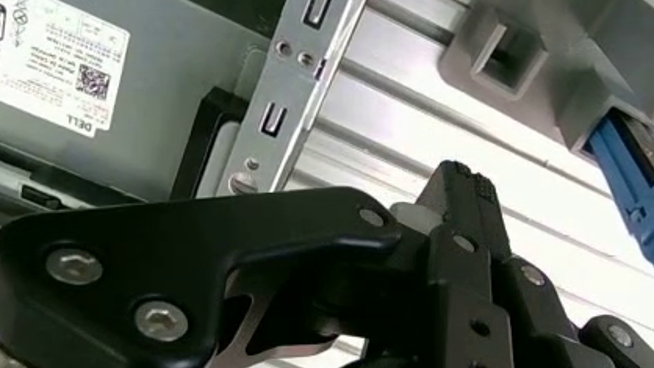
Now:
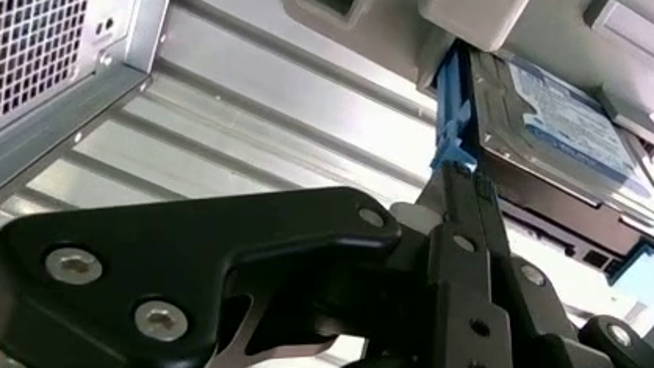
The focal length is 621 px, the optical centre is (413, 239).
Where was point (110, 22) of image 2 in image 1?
hidden
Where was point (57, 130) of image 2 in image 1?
hidden
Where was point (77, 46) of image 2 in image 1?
hidden
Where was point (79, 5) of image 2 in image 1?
hidden
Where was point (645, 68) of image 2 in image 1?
out of view
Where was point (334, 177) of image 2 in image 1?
hidden
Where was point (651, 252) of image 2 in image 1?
out of view
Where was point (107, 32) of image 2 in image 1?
hidden
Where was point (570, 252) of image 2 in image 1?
out of view
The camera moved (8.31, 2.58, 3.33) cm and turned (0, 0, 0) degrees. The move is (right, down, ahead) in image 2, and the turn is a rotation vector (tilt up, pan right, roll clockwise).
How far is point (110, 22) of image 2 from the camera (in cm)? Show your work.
In image 1: hidden, so can't triangulate
Depth ≈ 29.7 cm
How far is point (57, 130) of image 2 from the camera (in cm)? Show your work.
In image 1: hidden, so can't triangulate
Depth ≈ 26.1 cm
